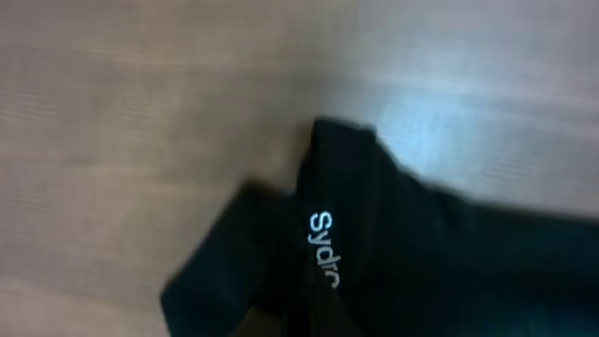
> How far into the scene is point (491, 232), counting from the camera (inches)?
roughly 8.3 in
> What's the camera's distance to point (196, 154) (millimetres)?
roughly 235 mm
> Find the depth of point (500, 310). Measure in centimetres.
roughly 21.3 cm
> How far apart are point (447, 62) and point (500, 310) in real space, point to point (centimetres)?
roughly 17.8 cm
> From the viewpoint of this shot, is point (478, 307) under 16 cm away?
no
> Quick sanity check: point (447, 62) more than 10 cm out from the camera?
yes
